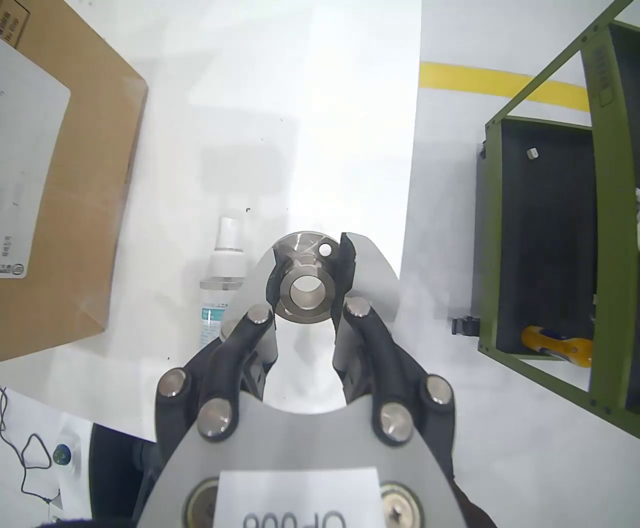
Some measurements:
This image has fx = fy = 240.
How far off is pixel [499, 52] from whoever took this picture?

77.1 centimeters.

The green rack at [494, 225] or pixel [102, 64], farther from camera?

The green rack at [494, 225].

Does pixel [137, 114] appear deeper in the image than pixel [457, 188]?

No.

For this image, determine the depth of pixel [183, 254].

20.8 centimeters.

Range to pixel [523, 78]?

75.9 centimeters.

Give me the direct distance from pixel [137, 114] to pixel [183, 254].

14.2 centimeters.

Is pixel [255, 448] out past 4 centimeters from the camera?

Yes.

